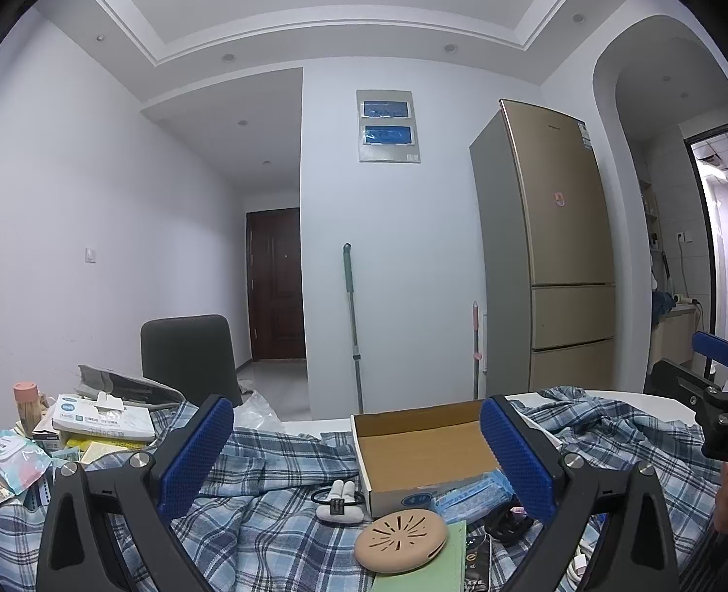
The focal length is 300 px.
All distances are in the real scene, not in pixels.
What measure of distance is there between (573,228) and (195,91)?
7.872 ft

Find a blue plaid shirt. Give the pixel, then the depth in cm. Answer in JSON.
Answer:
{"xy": [271, 531], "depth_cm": 20.7}

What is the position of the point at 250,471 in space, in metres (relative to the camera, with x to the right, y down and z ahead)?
(-0.128, 0.196, 0.275)

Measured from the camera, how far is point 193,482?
6.6 centimetres

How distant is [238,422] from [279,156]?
3169mm

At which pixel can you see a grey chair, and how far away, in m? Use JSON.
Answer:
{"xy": [188, 356], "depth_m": 0.900}

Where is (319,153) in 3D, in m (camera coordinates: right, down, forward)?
(-0.232, -0.766, 1.461)

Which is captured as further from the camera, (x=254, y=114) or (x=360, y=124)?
(x=254, y=114)

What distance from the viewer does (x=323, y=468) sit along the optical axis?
32.1 cm

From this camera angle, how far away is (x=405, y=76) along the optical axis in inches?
58.11

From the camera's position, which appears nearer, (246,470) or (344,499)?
(344,499)

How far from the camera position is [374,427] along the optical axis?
416 millimetres

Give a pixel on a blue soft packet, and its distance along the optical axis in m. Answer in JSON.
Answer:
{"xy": [474, 492], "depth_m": 0.218}

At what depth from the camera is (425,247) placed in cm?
148.5

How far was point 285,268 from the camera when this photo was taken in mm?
4055

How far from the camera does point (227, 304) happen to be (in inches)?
131.63

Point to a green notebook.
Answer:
(421, 579)

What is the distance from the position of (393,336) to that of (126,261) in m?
1.802

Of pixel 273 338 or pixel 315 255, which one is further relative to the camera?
pixel 273 338

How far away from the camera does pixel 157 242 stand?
1.920m

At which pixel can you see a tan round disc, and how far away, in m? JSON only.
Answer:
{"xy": [401, 540], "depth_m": 0.178}

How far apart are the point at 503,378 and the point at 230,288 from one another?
3.249 metres
